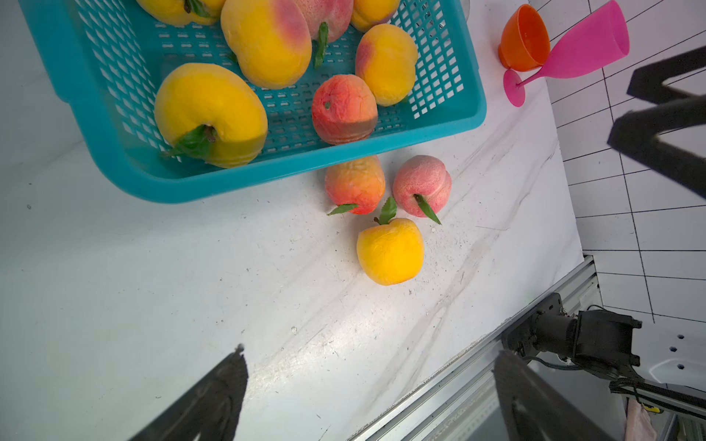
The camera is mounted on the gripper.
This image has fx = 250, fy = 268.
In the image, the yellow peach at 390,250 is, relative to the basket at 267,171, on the right.
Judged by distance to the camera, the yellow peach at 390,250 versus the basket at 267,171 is farther.
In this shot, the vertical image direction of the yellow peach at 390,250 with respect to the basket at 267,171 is down.
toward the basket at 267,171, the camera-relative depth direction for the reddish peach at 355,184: closer
